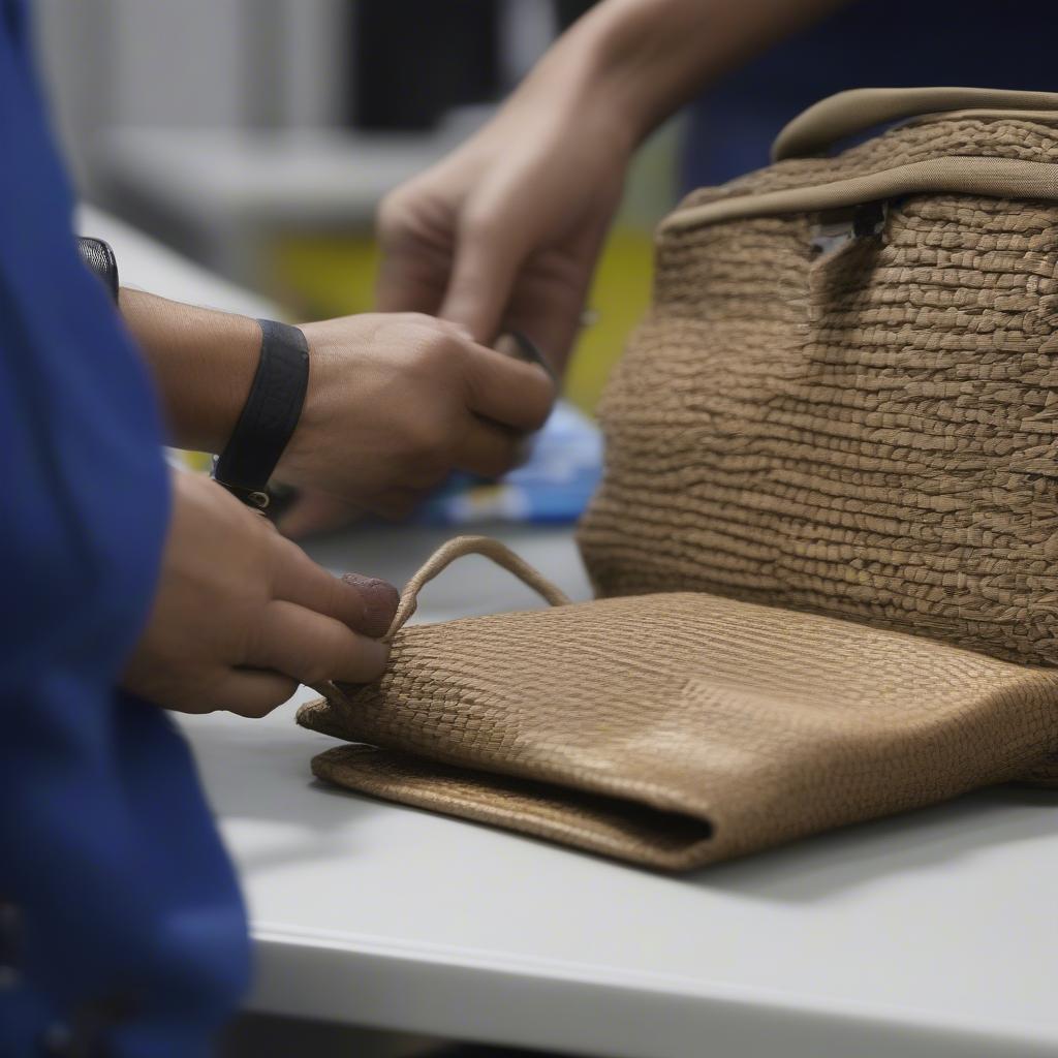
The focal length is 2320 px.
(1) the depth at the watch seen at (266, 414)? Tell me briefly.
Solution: About 33.3 in from the camera.
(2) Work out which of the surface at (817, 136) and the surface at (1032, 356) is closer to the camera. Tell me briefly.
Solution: I'd say the surface at (1032, 356).
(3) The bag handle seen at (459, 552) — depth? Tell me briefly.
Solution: The depth is 31.7 in.
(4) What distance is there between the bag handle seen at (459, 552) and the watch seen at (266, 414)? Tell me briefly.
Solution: Straight line: 3.8 in.
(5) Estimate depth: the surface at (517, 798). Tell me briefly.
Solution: Roughly 28.0 in.
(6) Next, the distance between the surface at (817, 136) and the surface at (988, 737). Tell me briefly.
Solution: Straight line: 10.4 in.
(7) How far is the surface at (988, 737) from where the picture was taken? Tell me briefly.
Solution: It's about 28.5 in away.
